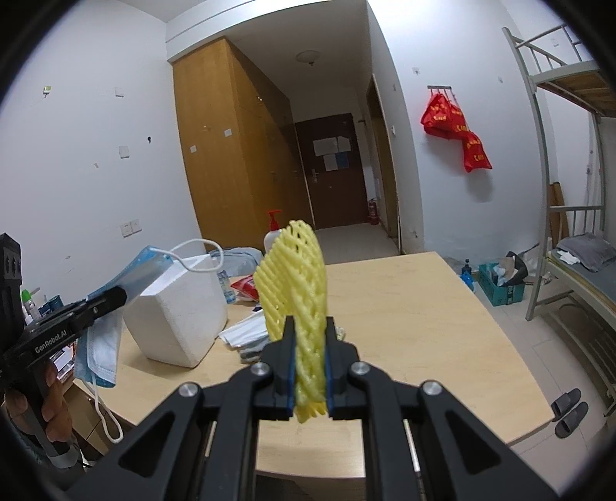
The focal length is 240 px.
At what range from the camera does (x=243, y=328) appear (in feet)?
1.50

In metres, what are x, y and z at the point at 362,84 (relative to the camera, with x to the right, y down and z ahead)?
(0.758, -2.525, 2.605)

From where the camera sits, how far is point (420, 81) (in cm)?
117.8

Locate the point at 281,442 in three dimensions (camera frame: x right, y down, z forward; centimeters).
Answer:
(-3.3, 21.7, 22.3)

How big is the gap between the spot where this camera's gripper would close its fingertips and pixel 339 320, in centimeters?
33.2

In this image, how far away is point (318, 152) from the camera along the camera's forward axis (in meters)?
3.93

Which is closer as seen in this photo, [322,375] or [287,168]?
[322,375]

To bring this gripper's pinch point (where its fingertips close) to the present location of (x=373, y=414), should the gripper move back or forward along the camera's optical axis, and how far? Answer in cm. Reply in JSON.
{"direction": "back", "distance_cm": 7.5}

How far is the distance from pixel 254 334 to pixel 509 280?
1787mm

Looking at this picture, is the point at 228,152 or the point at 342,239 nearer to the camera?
the point at 228,152

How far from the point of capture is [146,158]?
1.31 metres

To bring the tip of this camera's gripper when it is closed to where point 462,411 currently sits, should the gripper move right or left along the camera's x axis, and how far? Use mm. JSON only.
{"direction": "right", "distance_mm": 44}

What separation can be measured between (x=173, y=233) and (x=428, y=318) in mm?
1823

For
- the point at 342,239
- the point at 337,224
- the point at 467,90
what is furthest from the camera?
the point at 337,224

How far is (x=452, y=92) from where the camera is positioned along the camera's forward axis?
1.15m

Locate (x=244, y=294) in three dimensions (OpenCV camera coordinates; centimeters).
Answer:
(-16.4, 8.2, 58.0)

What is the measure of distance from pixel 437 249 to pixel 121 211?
2250 mm

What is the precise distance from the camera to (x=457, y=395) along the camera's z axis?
22.2 cm

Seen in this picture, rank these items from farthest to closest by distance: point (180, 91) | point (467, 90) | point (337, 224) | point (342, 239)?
point (337, 224) > point (342, 239) > point (180, 91) > point (467, 90)

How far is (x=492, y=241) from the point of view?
59.36 inches

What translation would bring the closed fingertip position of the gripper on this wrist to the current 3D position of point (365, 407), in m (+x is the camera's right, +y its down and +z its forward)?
(0.017, 0.009, -0.066)

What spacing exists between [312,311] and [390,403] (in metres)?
0.06

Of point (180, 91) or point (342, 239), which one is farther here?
point (342, 239)

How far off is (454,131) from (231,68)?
1.85 meters

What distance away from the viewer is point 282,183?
2700 mm

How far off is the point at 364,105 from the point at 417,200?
2.34 metres

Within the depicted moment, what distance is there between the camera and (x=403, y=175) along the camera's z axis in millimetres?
1904
